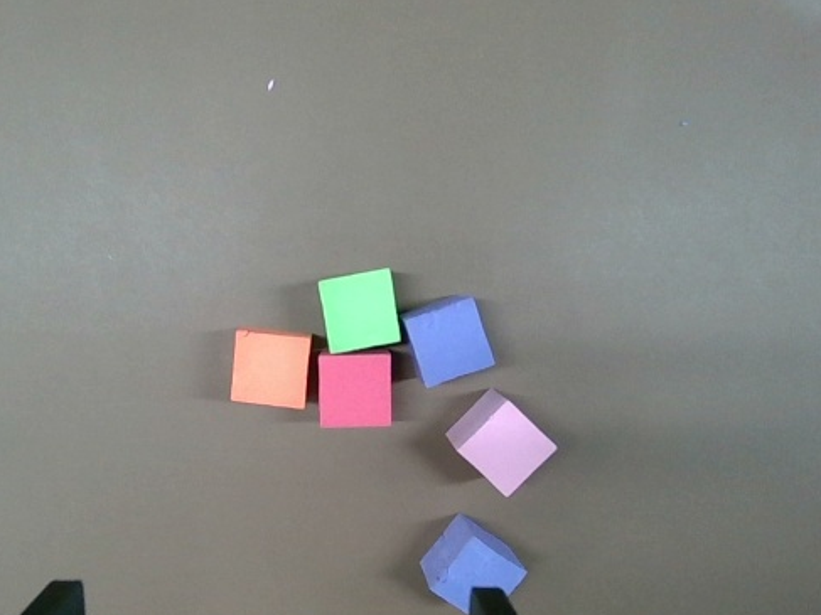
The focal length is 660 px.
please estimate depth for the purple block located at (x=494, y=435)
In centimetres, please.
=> Roughly 54 centimetres.
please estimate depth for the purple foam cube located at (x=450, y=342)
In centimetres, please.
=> Roughly 54 centimetres.
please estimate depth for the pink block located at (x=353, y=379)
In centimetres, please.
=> Roughly 54 centimetres.
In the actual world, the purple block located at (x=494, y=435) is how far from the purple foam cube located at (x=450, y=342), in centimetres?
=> Roughly 9 centimetres.
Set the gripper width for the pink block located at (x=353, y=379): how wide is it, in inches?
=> Roughly 2 inches.
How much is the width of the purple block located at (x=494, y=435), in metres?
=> Roughly 0.07 metres.
